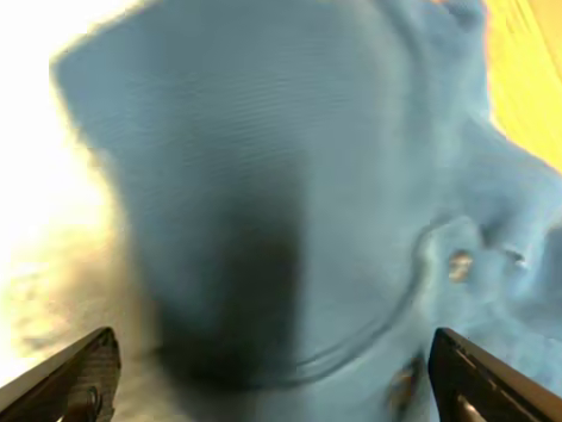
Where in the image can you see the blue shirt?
(291,173)

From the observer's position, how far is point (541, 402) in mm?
61

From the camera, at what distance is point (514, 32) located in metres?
0.342

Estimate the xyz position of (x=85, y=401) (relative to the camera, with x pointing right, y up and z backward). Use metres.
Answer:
(-0.041, -0.040, -0.080)

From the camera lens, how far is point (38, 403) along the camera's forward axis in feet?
0.210

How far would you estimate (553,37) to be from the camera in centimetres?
35.9

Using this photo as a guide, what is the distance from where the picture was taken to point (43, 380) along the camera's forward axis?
67 millimetres

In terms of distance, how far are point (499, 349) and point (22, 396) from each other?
167 mm

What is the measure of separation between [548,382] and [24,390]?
0.193 m

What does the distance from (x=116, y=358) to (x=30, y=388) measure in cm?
3.0

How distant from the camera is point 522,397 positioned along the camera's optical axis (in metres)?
0.063

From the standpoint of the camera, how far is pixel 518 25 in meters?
0.345

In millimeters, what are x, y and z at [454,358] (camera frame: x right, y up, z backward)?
(38, -32, -84)

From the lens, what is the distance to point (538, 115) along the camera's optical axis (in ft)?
1.199
